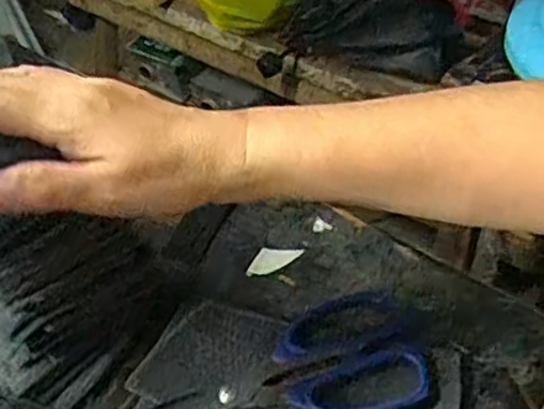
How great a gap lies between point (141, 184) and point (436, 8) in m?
0.952

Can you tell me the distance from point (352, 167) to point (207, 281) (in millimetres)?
173

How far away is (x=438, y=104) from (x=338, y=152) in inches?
2.17

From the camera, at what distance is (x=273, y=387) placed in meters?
0.395

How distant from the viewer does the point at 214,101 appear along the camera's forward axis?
1.367 meters

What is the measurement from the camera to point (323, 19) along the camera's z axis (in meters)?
1.078

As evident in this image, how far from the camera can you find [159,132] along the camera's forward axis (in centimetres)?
31.3

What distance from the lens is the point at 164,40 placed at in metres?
1.362

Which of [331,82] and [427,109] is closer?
[427,109]

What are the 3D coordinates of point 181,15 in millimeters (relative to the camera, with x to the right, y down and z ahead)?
(-173, -363, 1304)

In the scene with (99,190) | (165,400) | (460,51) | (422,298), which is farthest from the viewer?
(460,51)

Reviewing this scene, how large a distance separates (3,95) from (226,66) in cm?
97.9

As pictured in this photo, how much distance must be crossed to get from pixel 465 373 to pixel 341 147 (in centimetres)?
17.0

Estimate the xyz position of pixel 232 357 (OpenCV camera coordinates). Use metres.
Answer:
(-0.023, 0.089, 0.413)

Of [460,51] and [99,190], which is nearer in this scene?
[99,190]

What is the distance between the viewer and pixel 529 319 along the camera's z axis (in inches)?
16.84

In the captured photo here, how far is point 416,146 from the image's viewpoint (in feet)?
1.049

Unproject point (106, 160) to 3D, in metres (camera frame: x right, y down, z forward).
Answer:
(-0.073, -0.020, 0.302)

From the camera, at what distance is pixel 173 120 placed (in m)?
0.324

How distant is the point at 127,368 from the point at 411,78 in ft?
2.374

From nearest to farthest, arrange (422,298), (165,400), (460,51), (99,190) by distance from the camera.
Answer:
(99,190)
(165,400)
(422,298)
(460,51)

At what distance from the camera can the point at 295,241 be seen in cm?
48.5

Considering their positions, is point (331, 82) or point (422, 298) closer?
point (422, 298)
